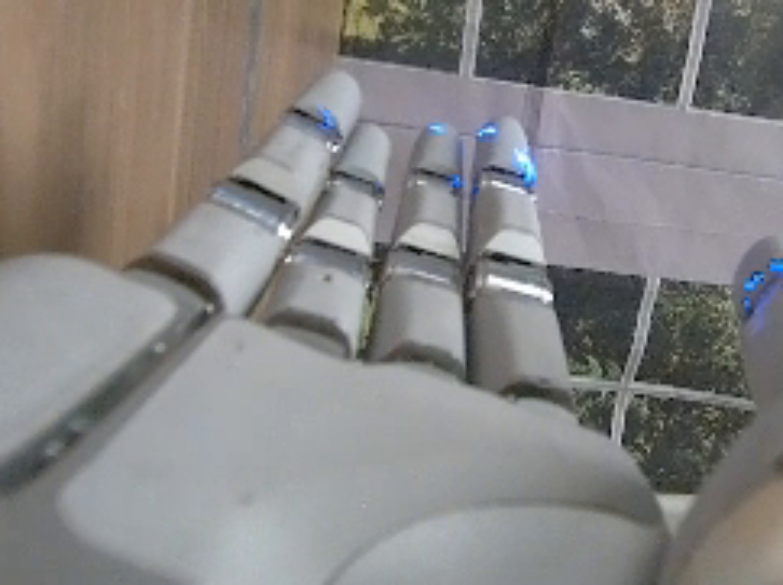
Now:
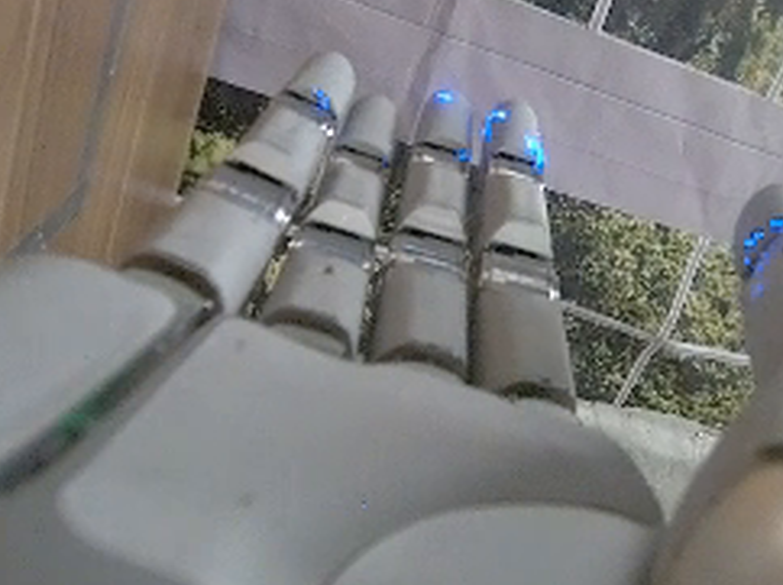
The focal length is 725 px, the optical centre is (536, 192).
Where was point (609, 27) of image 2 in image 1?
[699, 102]
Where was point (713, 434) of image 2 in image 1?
out of view
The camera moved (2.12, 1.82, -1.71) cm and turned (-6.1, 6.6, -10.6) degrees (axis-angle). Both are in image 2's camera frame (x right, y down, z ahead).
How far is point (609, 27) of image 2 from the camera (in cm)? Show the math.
In image 1: (699, 102)
Lens distortion: small, but non-square pixels can throw off triangulation
Depth ~ 67.6 cm
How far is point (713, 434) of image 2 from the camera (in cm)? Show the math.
In image 1: out of view, so can't triangulate
Depth ~ 90.0 cm
